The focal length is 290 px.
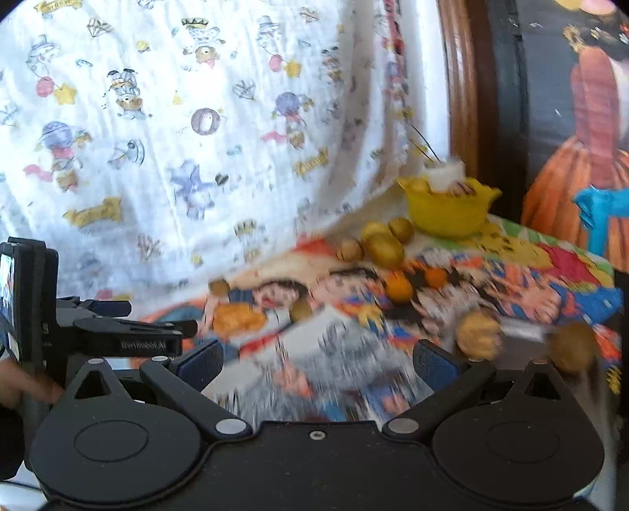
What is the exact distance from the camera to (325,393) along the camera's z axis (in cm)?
24.7

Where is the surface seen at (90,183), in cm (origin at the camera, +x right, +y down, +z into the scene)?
(-24.2, -9.3, 23.4)

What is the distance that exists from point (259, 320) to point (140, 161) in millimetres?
236

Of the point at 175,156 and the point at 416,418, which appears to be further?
the point at 175,156

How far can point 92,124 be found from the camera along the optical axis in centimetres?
21.4

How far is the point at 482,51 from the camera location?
0.504 m

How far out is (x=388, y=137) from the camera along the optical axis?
51.8cm

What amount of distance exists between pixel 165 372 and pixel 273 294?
336mm

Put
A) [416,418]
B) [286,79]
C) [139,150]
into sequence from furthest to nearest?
[286,79] > [139,150] > [416,418]

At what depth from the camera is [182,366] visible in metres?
0.089

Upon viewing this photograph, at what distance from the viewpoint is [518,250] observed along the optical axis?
48.1 centimetres

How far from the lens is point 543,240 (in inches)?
19.45

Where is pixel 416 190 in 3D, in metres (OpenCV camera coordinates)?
(0.184, -0.149, 0.513)

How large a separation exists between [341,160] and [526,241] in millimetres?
422

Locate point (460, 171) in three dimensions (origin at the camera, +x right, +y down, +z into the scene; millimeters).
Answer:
(272, -188, 488)

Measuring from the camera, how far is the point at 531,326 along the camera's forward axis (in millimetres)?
278

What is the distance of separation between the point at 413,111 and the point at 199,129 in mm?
504

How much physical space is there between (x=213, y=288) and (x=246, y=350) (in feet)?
0.444

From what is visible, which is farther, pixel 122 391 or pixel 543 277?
pixel 543 277

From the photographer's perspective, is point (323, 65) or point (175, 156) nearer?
point (175, 156)

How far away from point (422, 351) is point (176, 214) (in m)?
0.303

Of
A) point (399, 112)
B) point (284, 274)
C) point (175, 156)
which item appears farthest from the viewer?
point (399, 112)

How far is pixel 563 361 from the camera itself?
0.209 m
